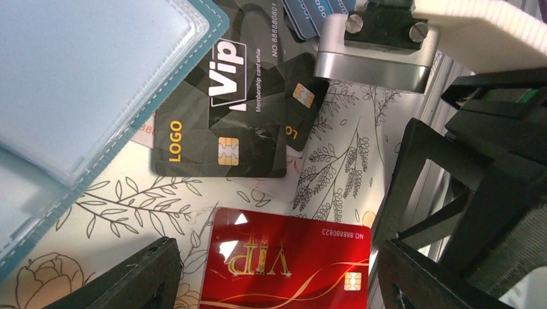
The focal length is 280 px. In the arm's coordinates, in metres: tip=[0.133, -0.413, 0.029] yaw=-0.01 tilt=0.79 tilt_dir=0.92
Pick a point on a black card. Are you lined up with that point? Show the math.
Black card: pixel (221, 138)
Going straight down, the gripper lands at: (252, 246)
Gap right in the image: about -0.015 m
Gap up in the image: about 0.043 m
Image right, in the arm's axes = (cos(yaw), sin(yaw)) = (cos(-0.01), sin(-0.01)) = (1.000, -0.010)
Image up, in the arm's axes = (-sin(yaw), cos(yaw)) = (0.010, 1.000)
Move = gap right * image right + gap up * image up = -0.015 * (1.000, -0.010) + 0.043 * (0.010, 1.000) = (-0.015, 0.043) m
Target = tip + move = (0.133, -0.413) + (-0.015, 0.043) = (0.118, -0.370) m
Distance to move = sqrt((-0.015)^2 + 0.043^2) = 0.046 m
Lined up (within 0.02 m)? 0.046 >= 0.02, so no
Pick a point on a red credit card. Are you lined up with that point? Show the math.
Red credit card: pixel (288, 262)
Going straight down, the gripper lands at: (252, 246)
Gap right in the image: about 0.017 m
Gap up in the image: about -0.009 m
Image right, in the arm's axes = (cos(yaw), sin(yaw)) = (cos(-0.01), sin(-0.01)) = (1.000, -0.010)
Image up, in the arm's axes = (-sin(yaw), cos(yaw)) = (0.010, 1.000)
Move = gap right * image right + gap up * image up = 0.017 * (1.000, -0.010) + (-0.009) * (0.010, 1.000) = (0.017, -0.009) m
Target = tip + move = (0.133, -0.413) + (0.017, -0.009) = (0.150, -0.422) m
Distance to move = sqrt(0.017^2 + (-0.009)^2) = 0.019 m
Lined up (within 0.02 m)? 0.019 < 0.02, so yes
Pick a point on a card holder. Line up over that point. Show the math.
Card holder: pixel (99, 56)
Going straight down, the gripper lands at: (252, 246)
Gap right in the image: about -0.058 m
Gap up in the image: about 0.056 m
Image right, in the arm's axes = (cos(yaw), sin(yaw)) = (cos(-0.01), sin(-0.01)) = (1.000, -0.010)
Image up, in the arm's axes = (-sin(yaw), cos(yaw)) = (0.010, 1.000)
Move = gap right * image right + gap up * image up = -0.058 * (1.000, -0.010) + 0.056 * (0.010, 1.000) = (-0.057, 0.057) m
Target = tip + move = (0.133, -0.413) + (-0.057, 0.057) = (0.076, -0.356) m
Distance to move = sqrt((-0.057)^2 + 0.057^2) = 0.081 m
Lined up before moving (within 0.02 m)? 0.081 >= 0.02, so no
